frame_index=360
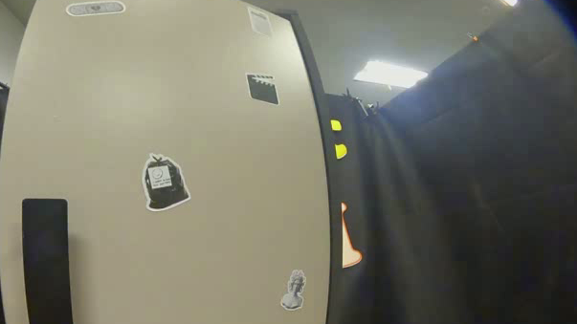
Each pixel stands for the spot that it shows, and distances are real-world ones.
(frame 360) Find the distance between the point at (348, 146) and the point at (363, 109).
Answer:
It comes to 10.2 centimetres.
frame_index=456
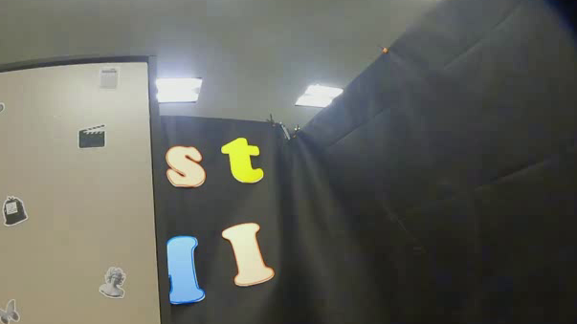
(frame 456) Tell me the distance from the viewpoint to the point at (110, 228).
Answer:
41.1 centimetres or so.
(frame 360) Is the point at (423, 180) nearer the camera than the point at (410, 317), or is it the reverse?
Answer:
Should be the point at (410, 317).
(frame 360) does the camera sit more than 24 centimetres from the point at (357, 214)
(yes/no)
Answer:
yes
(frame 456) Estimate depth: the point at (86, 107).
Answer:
It's 47.0 centimetres away.
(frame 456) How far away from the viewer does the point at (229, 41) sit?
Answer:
Maybe 254.0 centimetres.
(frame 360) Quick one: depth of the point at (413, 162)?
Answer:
Approximately 40.7 centimetres.
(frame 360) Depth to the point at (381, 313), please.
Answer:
Roughly 35.4 centimetres.
